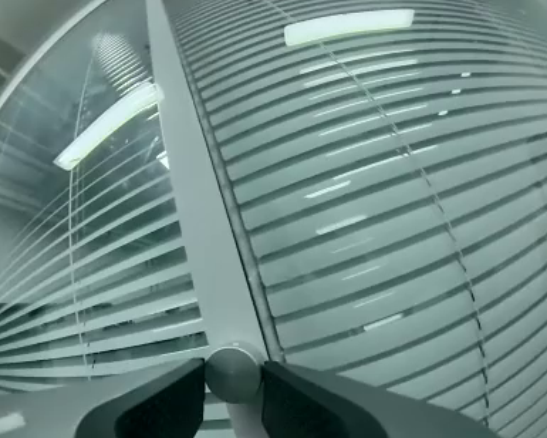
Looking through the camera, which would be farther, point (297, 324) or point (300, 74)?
point (300, 74)

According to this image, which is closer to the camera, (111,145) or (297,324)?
(297,324)

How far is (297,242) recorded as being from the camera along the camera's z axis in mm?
142

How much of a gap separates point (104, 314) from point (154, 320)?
0.062 metres

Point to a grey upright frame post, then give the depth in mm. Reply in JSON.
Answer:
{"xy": [198, 218], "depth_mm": 131}

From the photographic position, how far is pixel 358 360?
0.112m

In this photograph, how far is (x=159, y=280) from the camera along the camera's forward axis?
0.153m

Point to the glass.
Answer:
(344, 29)

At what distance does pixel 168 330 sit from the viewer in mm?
138

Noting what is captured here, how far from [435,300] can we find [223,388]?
5.43 inches

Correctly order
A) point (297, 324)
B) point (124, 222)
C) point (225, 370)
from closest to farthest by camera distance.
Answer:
point (225, 370)
point (297, 324)
point (124, 222)

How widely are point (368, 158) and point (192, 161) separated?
0.125 m

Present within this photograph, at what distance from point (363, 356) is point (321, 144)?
5.85 inches

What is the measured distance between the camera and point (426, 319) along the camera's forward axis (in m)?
0.114

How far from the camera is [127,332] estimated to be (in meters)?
0.141

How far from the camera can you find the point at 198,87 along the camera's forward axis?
0.652ft

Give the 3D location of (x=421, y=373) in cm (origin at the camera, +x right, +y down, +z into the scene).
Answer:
(9.7, 8.9, 10.1)

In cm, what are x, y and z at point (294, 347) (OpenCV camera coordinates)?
(1.6, 8.1, 12.1)

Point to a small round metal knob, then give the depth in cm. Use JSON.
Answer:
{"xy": [233, 373], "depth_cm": 8.8}

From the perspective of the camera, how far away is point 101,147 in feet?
0.701
